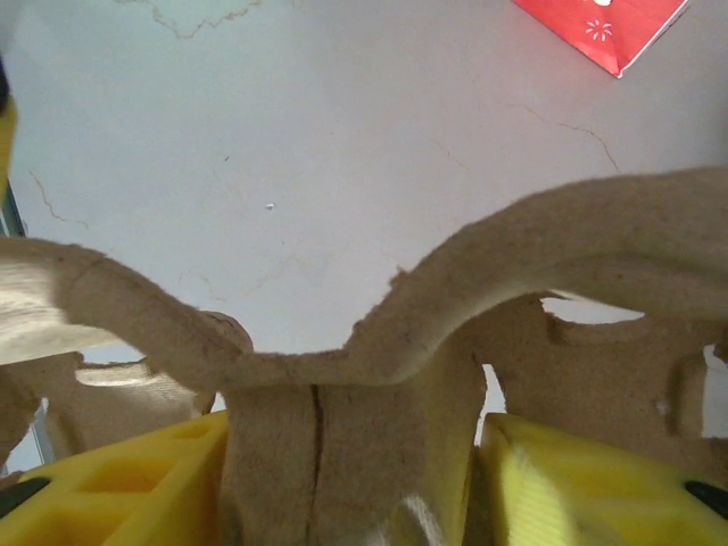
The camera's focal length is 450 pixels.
i need the depth for the spot at pixel (176, 486)
(in cm) Tell me briefly.
=> Close to 6.2 cm.
Does the spot at pixel (40, 437) lie farther from the camera than the spot at pixel (60, 330)? (yes/no)
=> yes
depth of the spot at pixel (24, 115) relative to the spot at pixel (61, 390), how much more
(in cm) Tell me briefly.
=> Depth difference is 22.6 cm.
Camera-to-spot at pixel (259, 209) range? (in cm) Tell me briefly.
=> Looks like 31.6 cm.
does the spot at pixel (242, 23) sit further than 87 cm away from the lens
(yes/no)
=> no
